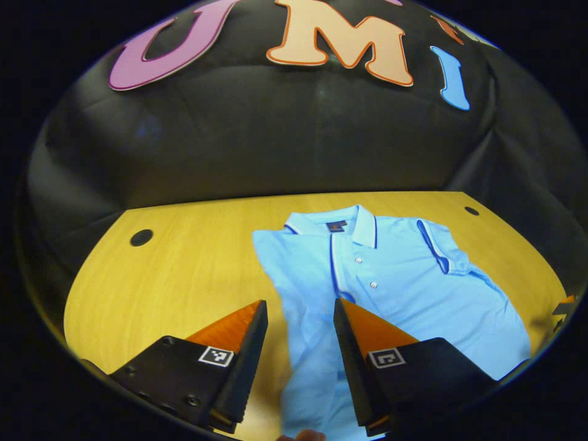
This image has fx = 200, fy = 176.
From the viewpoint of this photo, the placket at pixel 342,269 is 0.248 meters away.
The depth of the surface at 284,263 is 0.255 meters.
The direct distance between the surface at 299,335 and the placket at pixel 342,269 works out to 0.118 meters.
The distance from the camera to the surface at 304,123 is 0.335 meters.
